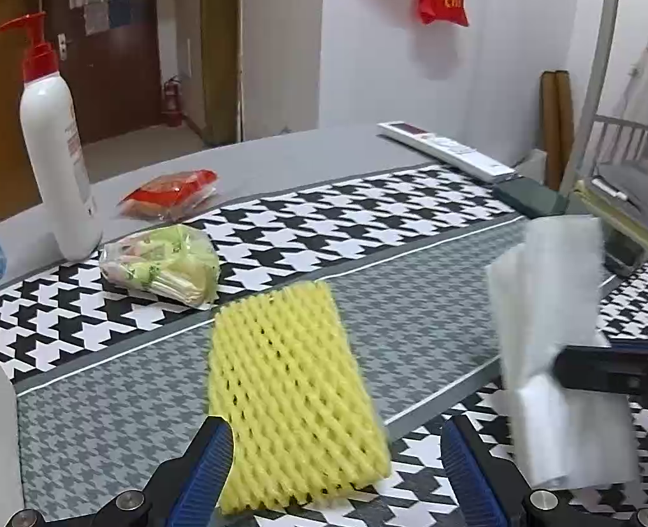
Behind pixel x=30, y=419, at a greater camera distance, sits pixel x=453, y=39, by 1.2 meters.
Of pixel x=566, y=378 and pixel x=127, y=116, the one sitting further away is pixel x=127, y=116.
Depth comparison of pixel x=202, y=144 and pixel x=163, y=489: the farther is pixel x=202, y=144.
